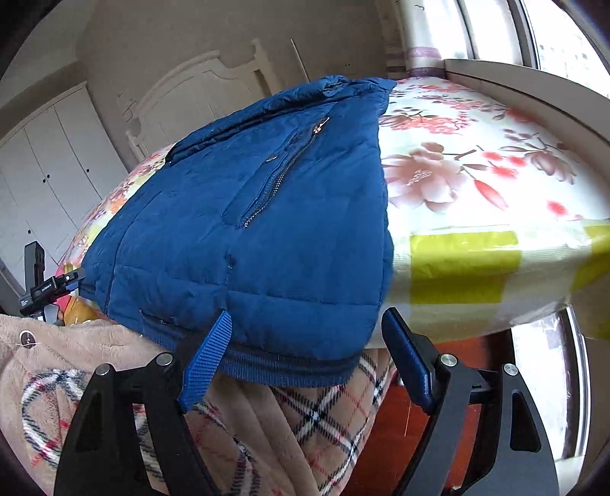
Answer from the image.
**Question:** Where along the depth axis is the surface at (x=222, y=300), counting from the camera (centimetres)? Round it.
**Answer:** 11

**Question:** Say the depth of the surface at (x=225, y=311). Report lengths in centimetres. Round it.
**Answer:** 10

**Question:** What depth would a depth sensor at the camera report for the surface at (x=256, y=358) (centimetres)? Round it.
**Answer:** 10

